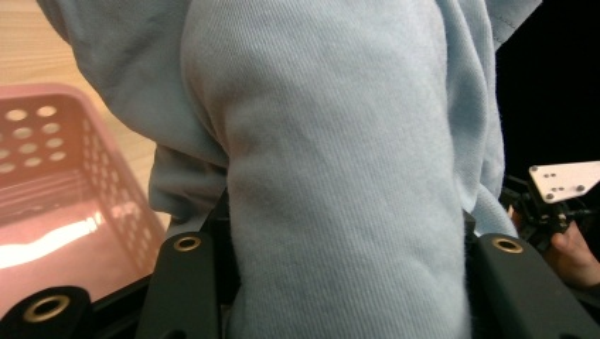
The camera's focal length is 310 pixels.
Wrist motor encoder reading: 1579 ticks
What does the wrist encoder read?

The wrist motor encoder reads 1579 ticks.

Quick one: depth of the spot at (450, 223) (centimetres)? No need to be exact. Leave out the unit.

6

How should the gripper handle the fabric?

Grip it firmly but gently and lift it slowly so it doesn't snag or slip.

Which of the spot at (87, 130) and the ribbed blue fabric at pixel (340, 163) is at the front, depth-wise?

ribbed blue fabric at pixel (340, 163)

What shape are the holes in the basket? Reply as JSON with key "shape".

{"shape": "round"}

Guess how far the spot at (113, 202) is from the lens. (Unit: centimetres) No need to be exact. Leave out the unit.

22

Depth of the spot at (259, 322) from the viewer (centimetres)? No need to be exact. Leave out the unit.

6

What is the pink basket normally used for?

It is normally used for holding and storing small items.

